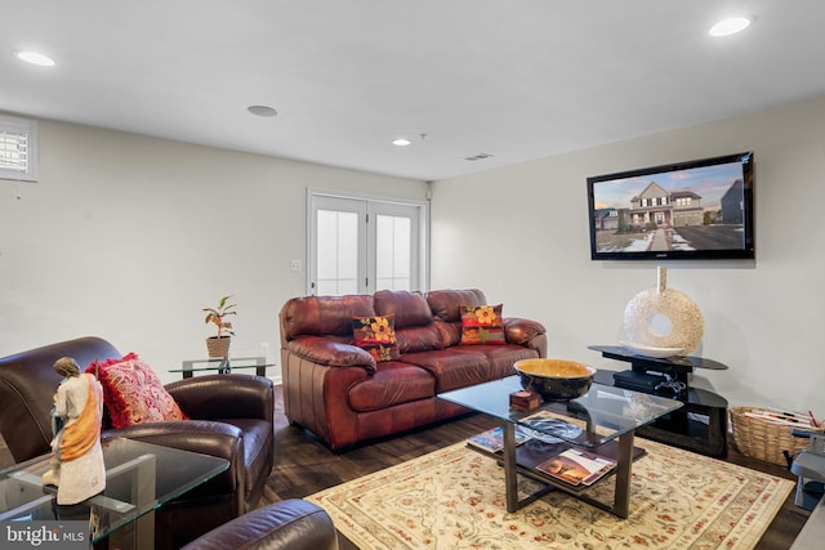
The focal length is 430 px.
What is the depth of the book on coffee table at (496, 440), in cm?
255.3
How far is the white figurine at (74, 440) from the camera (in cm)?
108.6
